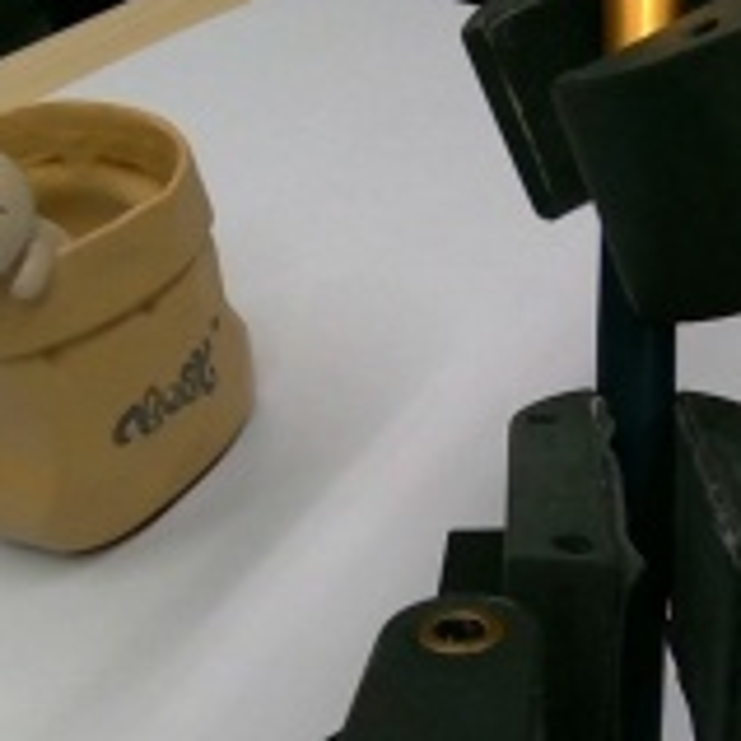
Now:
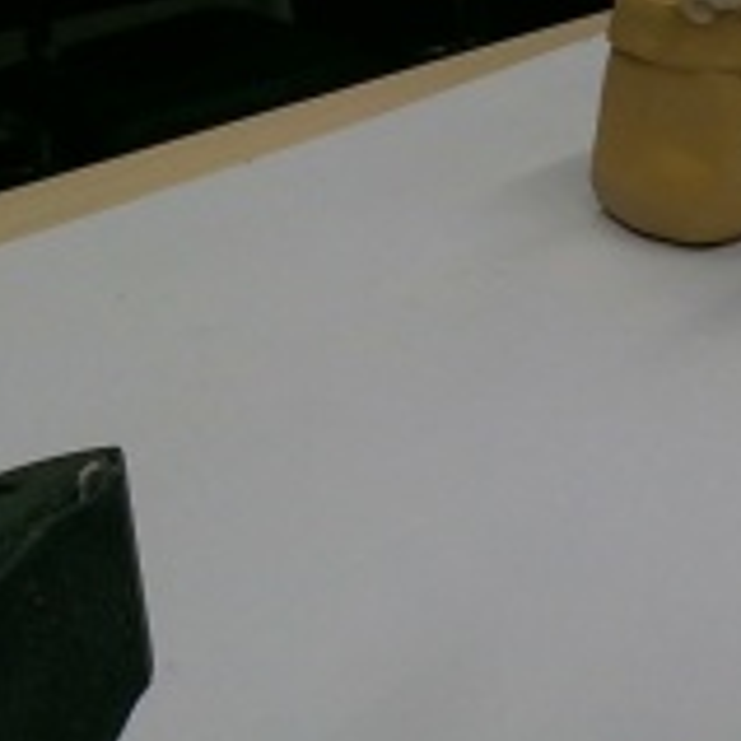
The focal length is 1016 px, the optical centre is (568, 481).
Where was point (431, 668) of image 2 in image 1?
out of view
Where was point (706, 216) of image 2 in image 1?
[77, 521]
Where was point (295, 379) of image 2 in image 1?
out of view
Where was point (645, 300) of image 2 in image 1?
out of view
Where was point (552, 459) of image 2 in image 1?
out of view
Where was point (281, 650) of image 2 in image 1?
out of view
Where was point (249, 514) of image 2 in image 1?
out of view
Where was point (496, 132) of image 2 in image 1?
out of view
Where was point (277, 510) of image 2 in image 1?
out of view
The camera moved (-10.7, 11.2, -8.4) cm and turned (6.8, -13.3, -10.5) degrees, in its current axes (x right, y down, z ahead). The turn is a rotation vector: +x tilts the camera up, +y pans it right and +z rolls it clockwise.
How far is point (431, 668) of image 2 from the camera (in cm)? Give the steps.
Same point in image 1: out of view, so can't triangulate
Depth by eye ~ 21.0 cm
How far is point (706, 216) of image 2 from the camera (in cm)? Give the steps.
Same point in image 1: (77, 521)
Lens distortion: small
With the camera's turn undone = (77, 521) rotated by (-6.8, 13.3, 10.5) degrees = (330, 571)
Disparity in x = 330 - 706 = -376 px
Pixels from centre = 330 - 568 = -238 px
Depth = (focal length * move right - pixels from centre * move ahead) / disparity = (1016 * (-10.7) - (-238) * (-8.4)) / (-376) = (-10871.2 - 1999.2) / (-376) = -12870.4 / (-376) = 34.2 cm
